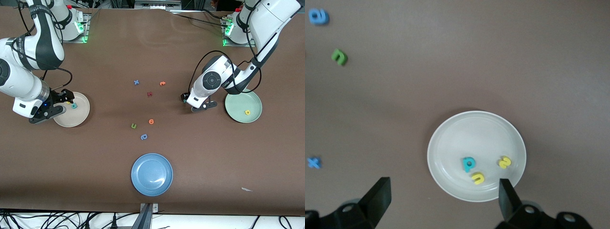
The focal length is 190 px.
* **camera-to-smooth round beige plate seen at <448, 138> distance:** 0.384 m
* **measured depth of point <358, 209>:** 0.108 m
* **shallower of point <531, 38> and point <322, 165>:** point <531, 38>
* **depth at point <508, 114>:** 0.374 m
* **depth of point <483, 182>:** 0.402 m
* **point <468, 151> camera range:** 0.390 m
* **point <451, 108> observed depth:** 0.379 m
